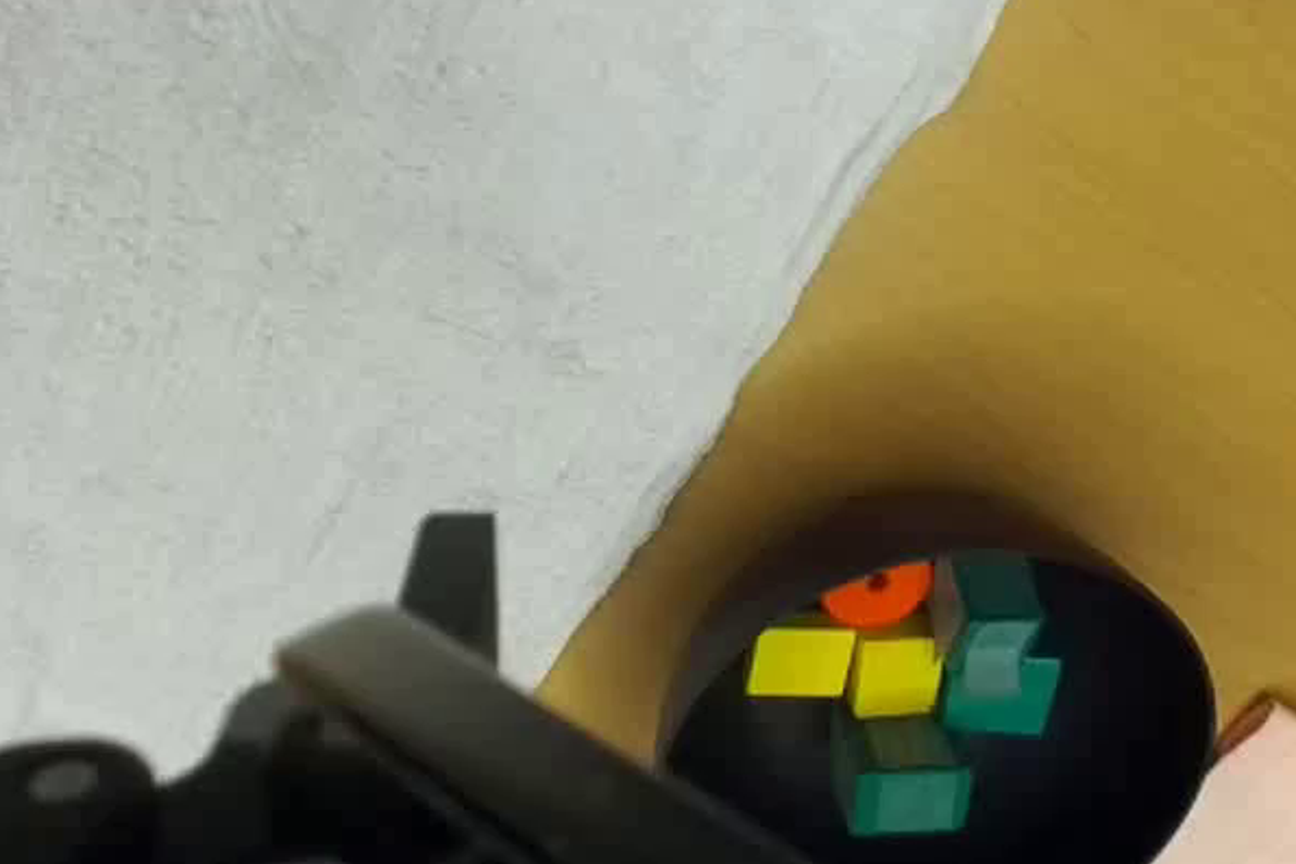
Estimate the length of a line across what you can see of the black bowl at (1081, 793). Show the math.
Actual span ≈ 16.2 cm
Edge pixels: (746, 579), (1166, 839)
Span in the image = √((1166 − 746)² + (839 − 579)²) = 494 px
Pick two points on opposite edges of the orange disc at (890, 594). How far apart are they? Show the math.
Actual span ≈ 3.3 cm
Edge pixels: (833, 617), (933, 578)
Span in the image = √((933 − 833)² + (617 − 578)²) = 107 px
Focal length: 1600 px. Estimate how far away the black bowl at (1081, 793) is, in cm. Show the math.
Depth = focal length × actual span ÷ span in the image = 1600 × 16.2 ÷ 494 = 52.5 cm
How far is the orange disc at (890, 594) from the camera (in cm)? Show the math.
Depth = focal length × actual span ÷ span in the image = 1600 × 3.3 ÷ 107 = 49.3 cm
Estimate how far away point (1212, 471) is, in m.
0.512
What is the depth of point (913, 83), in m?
0.437
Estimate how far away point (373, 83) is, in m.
0.420
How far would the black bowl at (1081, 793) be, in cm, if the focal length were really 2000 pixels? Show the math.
Depth = focal length × actual span ÷ span in the image = 2000 × 16.2 ÷ 494 = 65.6 cm
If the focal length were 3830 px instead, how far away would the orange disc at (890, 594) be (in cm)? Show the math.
Depth = focal length × actual span ÷ span in the image = 3830 × 3.3 ÷ 107 = 118.1 cm
